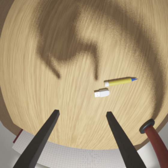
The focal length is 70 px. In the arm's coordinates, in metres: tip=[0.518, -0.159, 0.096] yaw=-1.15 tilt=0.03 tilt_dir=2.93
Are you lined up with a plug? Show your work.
Plug: at (102, 93)
Where the gripper would land: (84, 90)
Offset right in the picture ≈ 0.040 m
Offset up in the picture ≈ -0.001 m
Picture right, in the arm's axes = (cos(yaw), sin(yaw)) = (cos(-1.15), sin(-1.15)) = (0.408, -0.913)
Picture up, in the arm's axes = (-sin(yaw), cos(yaw)) = (0.913, 0.408)
Move = offset right · picture right + offset up · picture up = 0.040 · (0.408, -0.913) + (-0.001) · (0.913, 0.408) = (0.015, -0.037) m
New position = tip + move = (0.518, -0.159) + (0.015, -0.037) = (0.533, -0.196) m
Distance to move = √(0.015² + (-0.037)²) = 0.040 m
Lined up (within 0.02 m)? 0.040 ≥ 0.02, so no
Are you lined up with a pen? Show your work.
Pen: at (119, 82)
Where the gripper would land: (84, 90)
Offset right in the picture ≈ 0.077 m
Offset up in the picture ≈ 0.028 m
Picture right, in the arm's axes = (cos(yaw), sin(yaw)) = (cos(-1.15), sin(-1.15)) = (0.408, -0.913)
Picture up, in the arm's axes = (-sin(yaw), cos(yaw)) = (0.913, 0.408)
Move = offset right · picture right + offset up · picture up = 0.077 · (0.408, -0.913) + 0.028 · (0.913, 0.408) = (0.057, -0.059) m
New position = tip + move = (0.518, -0.159) + (0.057, -0.059) = (0.575, -0.218) m
Distance to move = √(0.057² + (-0.059)²) = 0.082 m
Lined up (within 0.02 m)? 0.082 ≥ 0.02, so no
